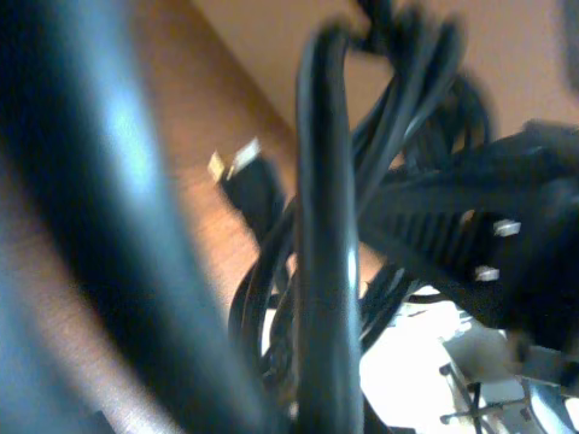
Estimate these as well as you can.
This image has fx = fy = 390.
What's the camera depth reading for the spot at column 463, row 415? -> 253.7 cm
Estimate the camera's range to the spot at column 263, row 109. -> 80.5 cm
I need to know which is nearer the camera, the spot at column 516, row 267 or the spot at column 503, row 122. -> the spot at column 516, row 267
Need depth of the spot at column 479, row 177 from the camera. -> 13.0 cm
